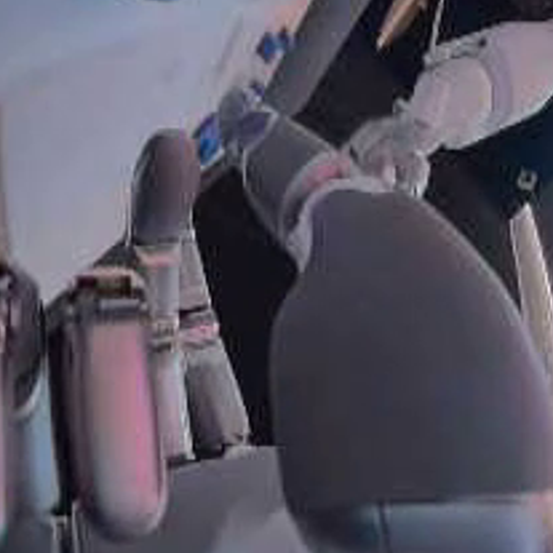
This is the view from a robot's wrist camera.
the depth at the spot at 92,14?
Approx. 14.1 centimeters.
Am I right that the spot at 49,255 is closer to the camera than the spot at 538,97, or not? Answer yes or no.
Yes.
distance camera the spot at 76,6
Approx. 12.9 centimeters.
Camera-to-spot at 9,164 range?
Approx. 15.3 centimeters.
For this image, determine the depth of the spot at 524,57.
Approx. 36.4 centimeters.
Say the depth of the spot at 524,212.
Approx. 263.4 centimeters.
